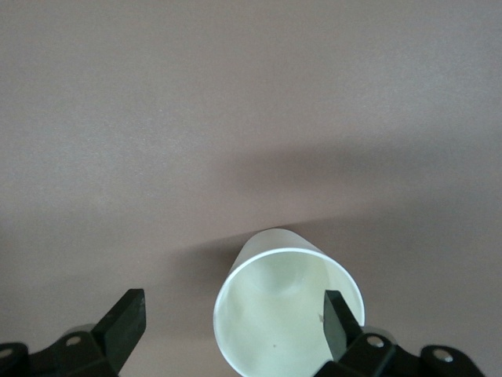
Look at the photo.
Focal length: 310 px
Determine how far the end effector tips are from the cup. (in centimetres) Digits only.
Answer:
6.7
